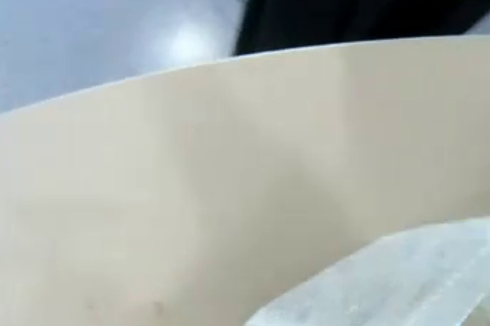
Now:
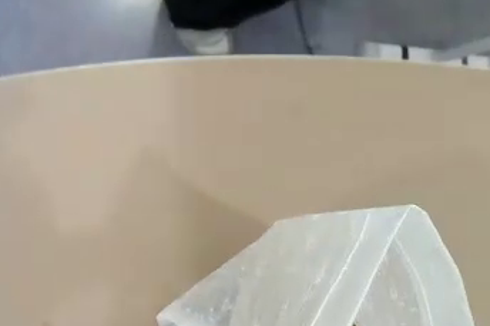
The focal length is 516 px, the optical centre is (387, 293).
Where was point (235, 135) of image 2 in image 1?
[318, 120]
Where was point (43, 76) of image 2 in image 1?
[134, 85]
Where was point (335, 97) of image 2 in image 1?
[403, 78]
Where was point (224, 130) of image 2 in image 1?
[307, 116]
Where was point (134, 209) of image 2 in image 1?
[233, 193]
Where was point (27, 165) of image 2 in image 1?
[129, 163]
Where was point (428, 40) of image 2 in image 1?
hidden
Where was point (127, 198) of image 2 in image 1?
[225, 184]
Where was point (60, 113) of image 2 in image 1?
[154, 115]
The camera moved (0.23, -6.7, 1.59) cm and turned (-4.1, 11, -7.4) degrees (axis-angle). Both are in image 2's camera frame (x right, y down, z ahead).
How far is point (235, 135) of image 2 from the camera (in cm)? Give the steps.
In image 1: (318, 120)
Lens distortion: too large to triangulate
Estimated depth: about 38.3 cm
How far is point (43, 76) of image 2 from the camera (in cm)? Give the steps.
In image 1: (134, 85)
Lens distortion: too large to triangulate
Estimated depth: about 28.9 cm
